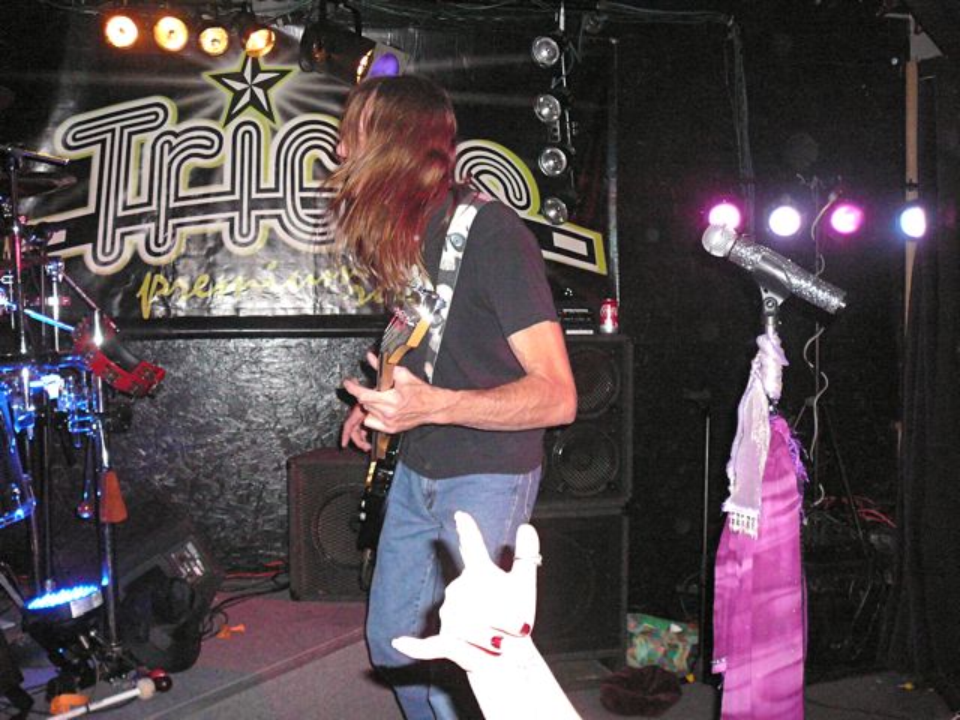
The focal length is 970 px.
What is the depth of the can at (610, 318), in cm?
338.0
